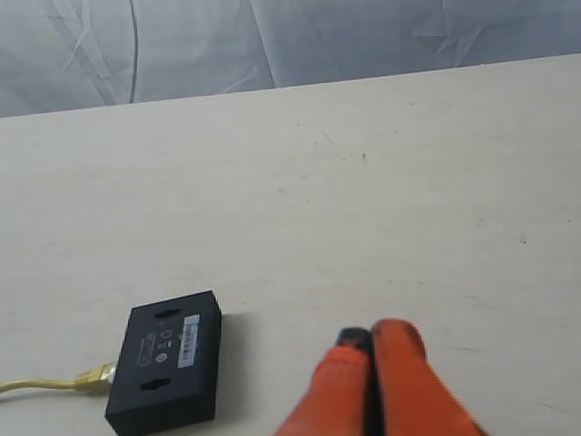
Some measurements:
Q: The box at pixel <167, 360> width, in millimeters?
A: roughly 58 millimeters
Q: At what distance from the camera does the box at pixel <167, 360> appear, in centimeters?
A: roughly 33.1 centimeters
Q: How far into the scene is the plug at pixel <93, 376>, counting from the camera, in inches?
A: roughly 13.7 inches
